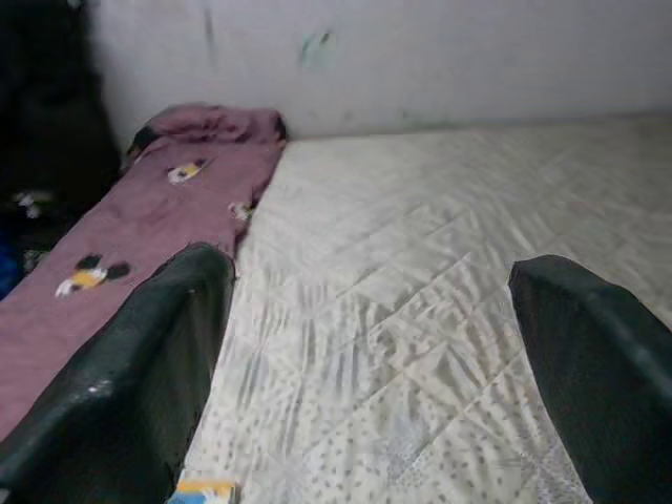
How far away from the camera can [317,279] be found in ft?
2.545

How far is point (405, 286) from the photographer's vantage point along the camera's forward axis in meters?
0.740

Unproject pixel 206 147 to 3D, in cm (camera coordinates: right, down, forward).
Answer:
(-39.7, -30.0, 130.6)

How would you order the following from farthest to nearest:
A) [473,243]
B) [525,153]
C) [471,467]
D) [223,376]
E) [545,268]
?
[525,153] → [473,243] → [223,376] → [471,467] → [545,268]

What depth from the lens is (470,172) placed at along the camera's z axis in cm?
109.8

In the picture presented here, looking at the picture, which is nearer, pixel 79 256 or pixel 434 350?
pixel 434 350

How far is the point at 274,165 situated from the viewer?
48.32 inches

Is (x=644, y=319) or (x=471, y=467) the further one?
(x=471, y=467)

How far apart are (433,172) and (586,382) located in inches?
42.66

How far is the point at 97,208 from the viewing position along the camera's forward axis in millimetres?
1047

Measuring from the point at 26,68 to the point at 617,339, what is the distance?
50.21 inches

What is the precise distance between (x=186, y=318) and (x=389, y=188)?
3.323 ft

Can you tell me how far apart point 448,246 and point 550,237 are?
0.650 ft

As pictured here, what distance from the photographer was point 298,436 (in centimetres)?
51.9

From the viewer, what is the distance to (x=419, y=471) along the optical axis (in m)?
0.470

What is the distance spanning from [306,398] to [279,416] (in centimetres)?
4.1

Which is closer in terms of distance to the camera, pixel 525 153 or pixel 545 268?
pixel 545 268

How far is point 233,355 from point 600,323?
2.036 feet

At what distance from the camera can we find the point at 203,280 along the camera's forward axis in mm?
80

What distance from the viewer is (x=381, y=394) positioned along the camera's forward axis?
55.9cm

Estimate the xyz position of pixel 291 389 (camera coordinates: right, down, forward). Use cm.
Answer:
(-6.1, 19.5, 58.0)

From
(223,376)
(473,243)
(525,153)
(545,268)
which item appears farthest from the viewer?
(525,153)

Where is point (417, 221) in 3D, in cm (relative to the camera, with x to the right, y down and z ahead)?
(17.4, -5.3, 91.7)
